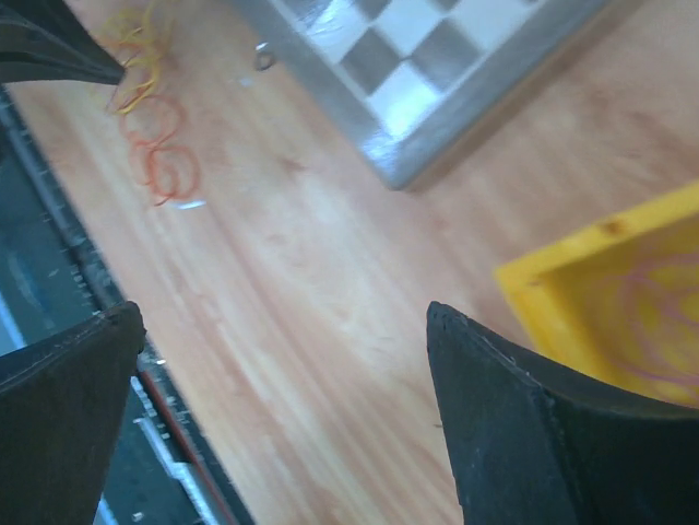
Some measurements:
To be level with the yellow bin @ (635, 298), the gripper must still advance 60 millimeters.
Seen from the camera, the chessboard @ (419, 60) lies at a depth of 264 millimeters.
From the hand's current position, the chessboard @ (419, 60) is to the right.
